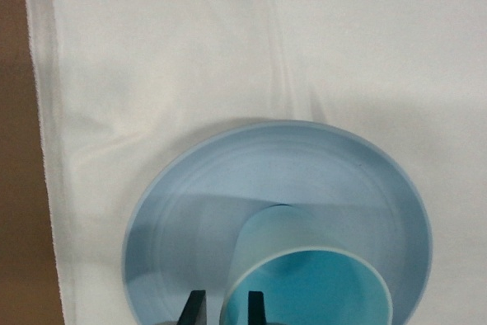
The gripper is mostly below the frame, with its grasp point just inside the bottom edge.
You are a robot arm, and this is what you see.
Quick one: lateral offset from the jaws to the cup?
The off-center distance of the cup from the gripper centerline is 5.6 cm right.
Please report the up or down distance, in the wrist camera image, between the gripper's pointing line and the cup.
From the hand camera's perspective, the cup is offset from the gripper centerline by 0.6 cm up.
How far away does the cup sit from the point where this was shot?
Seen from the camera, the cup lies at a depth of 19.4 cm.
